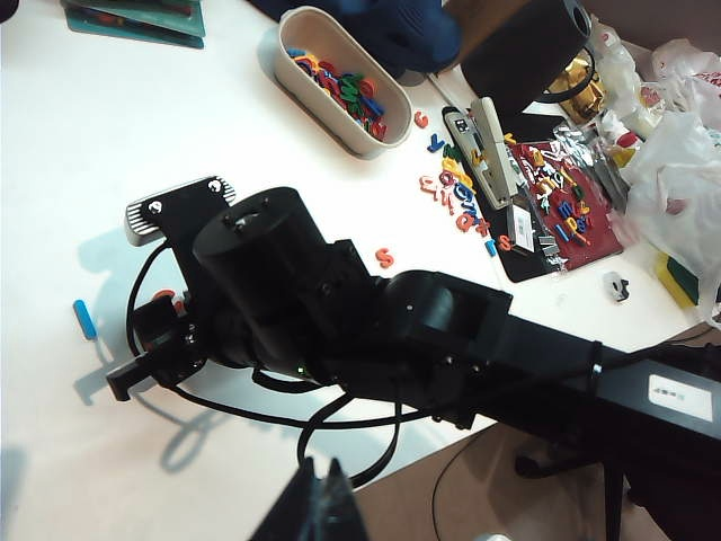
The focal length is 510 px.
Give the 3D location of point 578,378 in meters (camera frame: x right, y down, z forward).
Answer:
(0.093, 0.048, 0.230)

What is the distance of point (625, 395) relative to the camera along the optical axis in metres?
0.225

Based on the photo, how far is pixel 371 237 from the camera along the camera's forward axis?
23.60 inches

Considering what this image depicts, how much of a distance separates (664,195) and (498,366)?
2.916ft

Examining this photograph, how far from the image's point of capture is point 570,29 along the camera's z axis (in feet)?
2.497

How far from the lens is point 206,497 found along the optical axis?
402mm

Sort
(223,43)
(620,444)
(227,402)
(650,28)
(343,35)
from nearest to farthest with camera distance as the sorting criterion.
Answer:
(620,444) < (227,402) < (223,43) < (343,35) < (650,28)

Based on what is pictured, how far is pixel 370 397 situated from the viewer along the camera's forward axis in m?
0.260

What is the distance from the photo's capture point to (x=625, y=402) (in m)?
0.224

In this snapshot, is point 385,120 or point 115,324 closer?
point 115,324

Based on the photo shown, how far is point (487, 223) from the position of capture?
0.736 m

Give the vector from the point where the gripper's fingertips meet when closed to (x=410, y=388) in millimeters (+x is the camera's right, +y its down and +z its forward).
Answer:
(28, 17, 144)

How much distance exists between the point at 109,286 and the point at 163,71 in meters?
0.235

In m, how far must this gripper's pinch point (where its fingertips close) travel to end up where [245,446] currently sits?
0.367

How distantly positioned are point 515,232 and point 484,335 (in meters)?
0.534

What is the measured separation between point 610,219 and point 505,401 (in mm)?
837

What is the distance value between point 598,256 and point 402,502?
912 mm

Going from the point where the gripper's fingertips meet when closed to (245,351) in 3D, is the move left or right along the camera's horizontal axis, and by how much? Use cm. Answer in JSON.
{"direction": "left", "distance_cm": 6.8}

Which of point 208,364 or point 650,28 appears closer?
point 208,364

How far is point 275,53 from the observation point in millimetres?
615

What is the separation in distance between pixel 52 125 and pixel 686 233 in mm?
1057

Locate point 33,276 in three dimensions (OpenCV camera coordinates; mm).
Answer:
(-254, 4, 387)

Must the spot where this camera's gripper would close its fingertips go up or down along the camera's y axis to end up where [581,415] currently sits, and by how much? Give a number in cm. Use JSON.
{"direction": "down", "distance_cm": 2.6}

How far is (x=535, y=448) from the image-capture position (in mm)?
1803

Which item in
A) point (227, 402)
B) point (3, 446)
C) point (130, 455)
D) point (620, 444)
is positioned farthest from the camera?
point (227, 402)

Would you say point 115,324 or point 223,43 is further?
point 223,43

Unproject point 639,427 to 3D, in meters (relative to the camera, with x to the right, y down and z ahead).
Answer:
(0.116, 0.067, 0.222)
